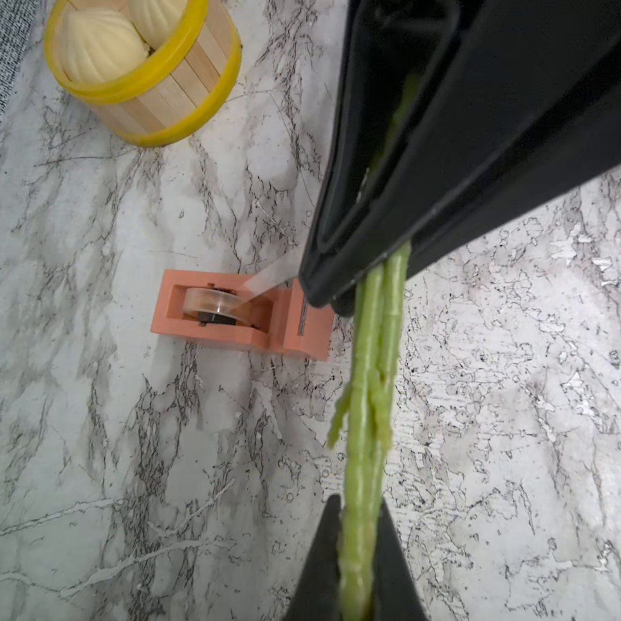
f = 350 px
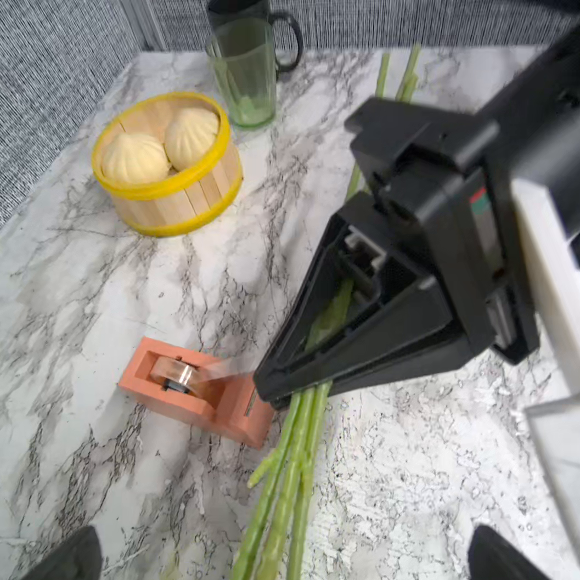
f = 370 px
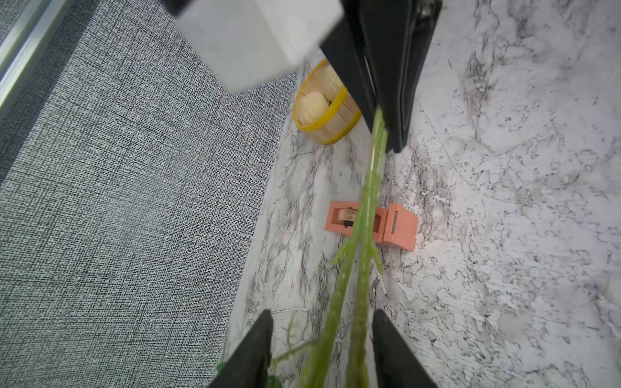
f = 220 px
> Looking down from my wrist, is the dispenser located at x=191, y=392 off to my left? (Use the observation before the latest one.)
Yes
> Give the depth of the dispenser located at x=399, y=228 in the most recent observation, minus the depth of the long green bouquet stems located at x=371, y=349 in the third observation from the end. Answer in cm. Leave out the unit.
17.1
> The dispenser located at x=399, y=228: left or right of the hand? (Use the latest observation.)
right
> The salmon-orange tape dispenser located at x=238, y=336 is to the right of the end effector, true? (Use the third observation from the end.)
No
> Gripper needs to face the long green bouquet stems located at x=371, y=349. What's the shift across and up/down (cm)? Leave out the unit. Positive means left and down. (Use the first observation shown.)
[-0.5, -4.7]
